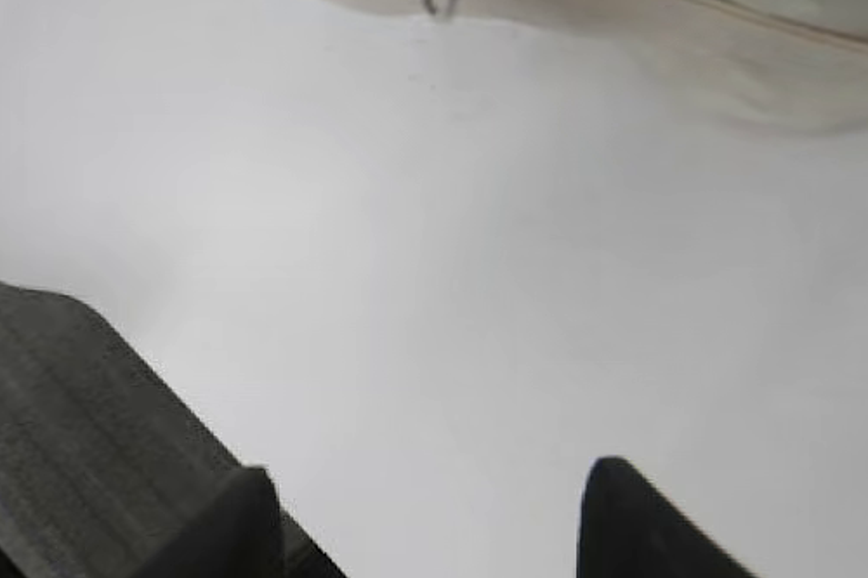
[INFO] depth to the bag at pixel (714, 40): 0.234 m
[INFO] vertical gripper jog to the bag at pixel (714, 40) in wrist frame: 0.055 m up
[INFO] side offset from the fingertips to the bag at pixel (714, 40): 0.080 m to the right
